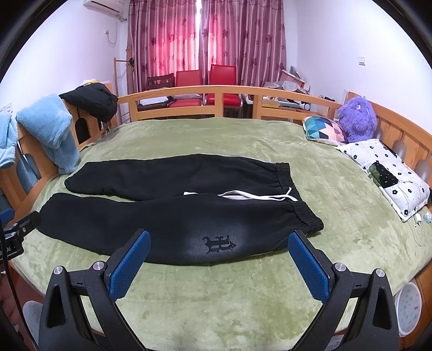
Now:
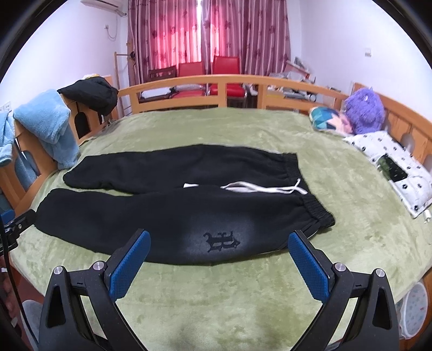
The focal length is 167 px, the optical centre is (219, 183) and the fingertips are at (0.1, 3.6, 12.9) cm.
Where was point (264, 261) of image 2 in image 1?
[257, 262]
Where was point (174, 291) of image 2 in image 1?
[176, 289]
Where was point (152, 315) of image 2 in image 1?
[157, 311]
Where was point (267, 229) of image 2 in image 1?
[260, 233]
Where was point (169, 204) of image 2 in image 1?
[170, 210]
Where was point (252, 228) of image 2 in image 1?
[247, 232]
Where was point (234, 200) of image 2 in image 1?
[230, 207]
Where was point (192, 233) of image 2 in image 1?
[192, 236]
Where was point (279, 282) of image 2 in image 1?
[272, 279]
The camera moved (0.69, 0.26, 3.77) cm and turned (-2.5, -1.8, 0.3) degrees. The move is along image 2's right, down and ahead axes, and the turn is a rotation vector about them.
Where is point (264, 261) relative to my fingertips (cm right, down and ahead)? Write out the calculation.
Match in image 1: (257, 262)
Lens distortion: too large to triangulate
Depth ~ 28.6 cm
Right of the camera ~ 8.5 cm
Down from the camera ~ 14.9 cm
Offset = (right, down, depth) - fingertips = (8.5, 14.9, 28.6) - (0.1, 3.6, 12.9) = (8.4, 11.3, 15.7) cm
Would closing now pinch that exact spot? no
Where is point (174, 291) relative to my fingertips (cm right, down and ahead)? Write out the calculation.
Match in image 1: (176, 289)
Lens distortion: too large to triangulate
Depth ~ 24.1 cm
Right of the camera ~ -7.9 cm
Down from the camera ~ 18.9 cm
Offset = (right, down, depth) - fingertips = (-7.9, 18.9, 24.1) - (0.1, 3.6, 12.9) = (-8.0, 15.3, 11.2) cm
Would closing now pinch that exact spot? no
